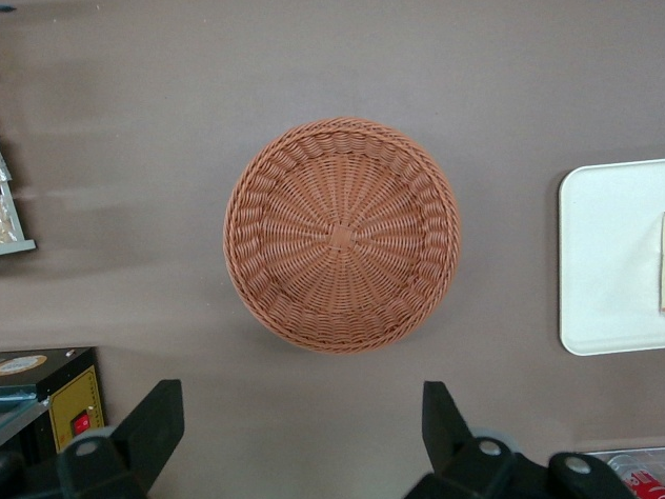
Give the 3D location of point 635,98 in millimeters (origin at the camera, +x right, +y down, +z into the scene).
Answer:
(396, -198, 531)

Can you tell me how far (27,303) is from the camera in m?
0.579

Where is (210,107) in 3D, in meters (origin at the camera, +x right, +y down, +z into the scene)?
(-0.159, -0.185, 0.538)

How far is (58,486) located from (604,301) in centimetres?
65.3

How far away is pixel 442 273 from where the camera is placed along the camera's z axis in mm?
512

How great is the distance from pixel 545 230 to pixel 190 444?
0.601 meters

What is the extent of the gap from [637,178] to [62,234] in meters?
0.787

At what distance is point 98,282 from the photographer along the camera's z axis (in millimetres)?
573

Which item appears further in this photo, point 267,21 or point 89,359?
point 89,359

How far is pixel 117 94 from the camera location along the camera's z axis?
53.7 centimetres

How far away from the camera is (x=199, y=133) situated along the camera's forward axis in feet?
1.780

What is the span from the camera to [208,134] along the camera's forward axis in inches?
21.37

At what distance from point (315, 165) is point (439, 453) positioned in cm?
45.0

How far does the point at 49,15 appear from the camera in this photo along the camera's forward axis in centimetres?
52.5

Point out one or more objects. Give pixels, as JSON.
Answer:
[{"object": "sandwich", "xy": [664, 275]}]

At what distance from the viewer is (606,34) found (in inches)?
20.51

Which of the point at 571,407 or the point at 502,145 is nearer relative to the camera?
the point at 502,145
